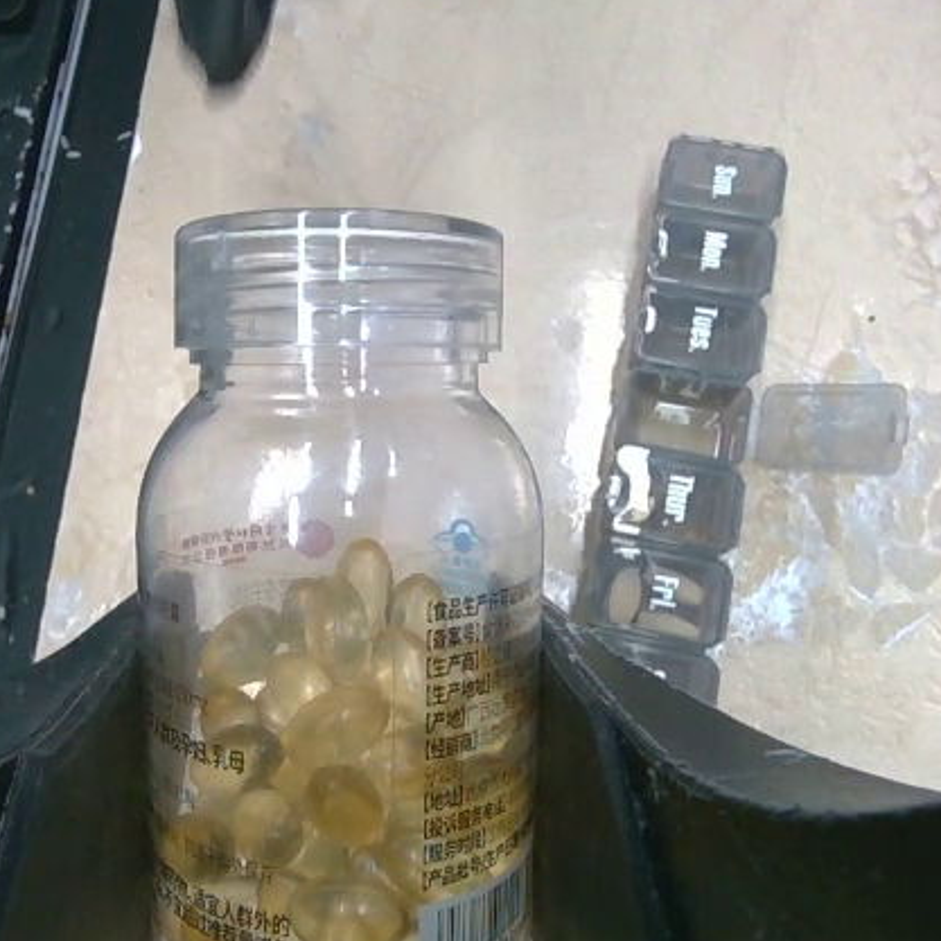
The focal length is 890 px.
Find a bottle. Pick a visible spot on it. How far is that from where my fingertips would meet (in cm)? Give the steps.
Where the fingertips would meet: at (343, 599), depth ≈ 14.9 cm
Bottle: at (341, 533), depth ≈ 9.5 cm
Ahead = object depth - fingertip depth = 9.5 - 14.9 = -5.4 cm
Right of the fingertips ≈ 0.0 cm
Down from the fingertips ≈ -1.3 cm
Distance = √(ahead² + right² + down²) = √((-5.4)² + 0.0² + (-1.3)²) = 5.6 cm
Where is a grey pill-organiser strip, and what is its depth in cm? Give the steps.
Pixel: (673, 502)
Edge pixels: (618, 409), (748, 426)
Apparent size = √((748 - 618)² + (426 - 409)²) = 131 px
Physical size ≈ 3.9 cm
Depth = focal length × physical size / apparent size = 890 × 3.9 / 131 = 26.5 cm
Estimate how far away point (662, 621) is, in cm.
26.1
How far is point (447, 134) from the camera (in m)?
0.336
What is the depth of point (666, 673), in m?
0.253
